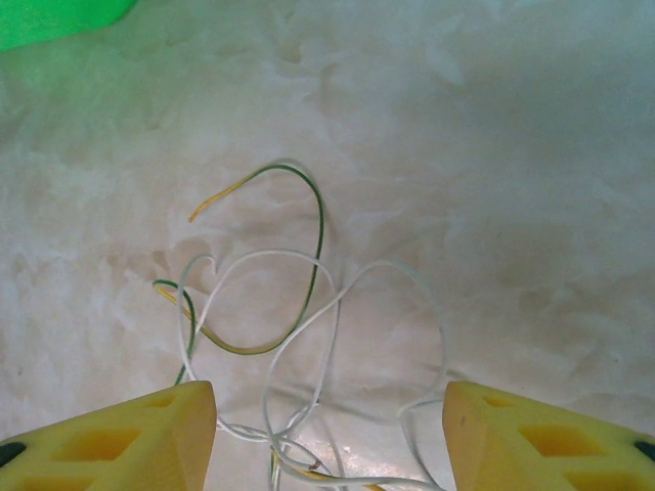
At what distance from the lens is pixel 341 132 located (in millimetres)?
160

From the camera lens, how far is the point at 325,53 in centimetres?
16.5

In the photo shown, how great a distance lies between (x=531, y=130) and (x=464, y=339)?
0.236 feet

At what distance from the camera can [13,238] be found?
0.266m

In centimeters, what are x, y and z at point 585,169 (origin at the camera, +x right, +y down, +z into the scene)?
(7.9, -2.5, 12.2)

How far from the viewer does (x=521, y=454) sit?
0.061 metres

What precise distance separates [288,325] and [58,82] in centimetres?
22.4

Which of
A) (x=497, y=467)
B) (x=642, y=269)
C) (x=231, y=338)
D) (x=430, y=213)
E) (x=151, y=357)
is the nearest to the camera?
(x=497, y=467)

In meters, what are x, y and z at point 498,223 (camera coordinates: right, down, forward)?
(0.056, -0.009, 0.132)

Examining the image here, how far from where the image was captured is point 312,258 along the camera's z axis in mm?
154

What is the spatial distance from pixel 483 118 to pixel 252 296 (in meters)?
0.115

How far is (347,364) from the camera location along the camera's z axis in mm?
154

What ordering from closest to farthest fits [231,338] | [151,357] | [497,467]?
[497,467], [231,338], [151,357]

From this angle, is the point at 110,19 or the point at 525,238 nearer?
the point at 525,238

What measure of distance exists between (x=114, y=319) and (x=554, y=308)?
20.8cm

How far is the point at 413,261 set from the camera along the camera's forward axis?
0.474ft

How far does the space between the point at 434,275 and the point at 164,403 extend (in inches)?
3.77

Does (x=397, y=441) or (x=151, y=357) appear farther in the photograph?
(x=151, y=357)

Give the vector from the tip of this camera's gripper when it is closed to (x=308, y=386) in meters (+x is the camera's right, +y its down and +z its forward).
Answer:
(-0.008, 0.019, 0.067)

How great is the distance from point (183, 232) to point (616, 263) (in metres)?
0.175

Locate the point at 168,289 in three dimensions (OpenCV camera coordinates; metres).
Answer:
(-0.079, 0.020, 0.199)

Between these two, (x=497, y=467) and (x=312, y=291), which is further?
(x=312, y=291)

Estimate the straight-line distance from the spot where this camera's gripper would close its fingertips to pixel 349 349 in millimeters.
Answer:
61

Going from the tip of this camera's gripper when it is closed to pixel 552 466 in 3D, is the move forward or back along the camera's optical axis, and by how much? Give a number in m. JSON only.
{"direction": "back", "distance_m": 0.035}

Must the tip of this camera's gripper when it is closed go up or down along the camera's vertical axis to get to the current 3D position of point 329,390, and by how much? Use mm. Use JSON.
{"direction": "down", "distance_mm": 19}

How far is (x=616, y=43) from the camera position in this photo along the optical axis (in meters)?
0.120

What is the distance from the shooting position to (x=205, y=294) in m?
0.188
